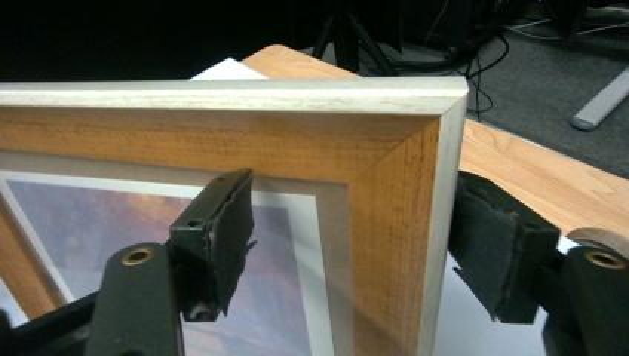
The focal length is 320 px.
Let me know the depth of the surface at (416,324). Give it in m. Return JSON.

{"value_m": 0.093}

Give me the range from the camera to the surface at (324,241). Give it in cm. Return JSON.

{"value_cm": 9.6}

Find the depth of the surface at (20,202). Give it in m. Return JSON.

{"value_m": 0.165}

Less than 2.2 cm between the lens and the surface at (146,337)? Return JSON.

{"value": false}

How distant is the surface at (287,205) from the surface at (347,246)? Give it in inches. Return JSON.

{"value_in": 0.8}

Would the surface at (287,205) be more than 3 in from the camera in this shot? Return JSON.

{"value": true}

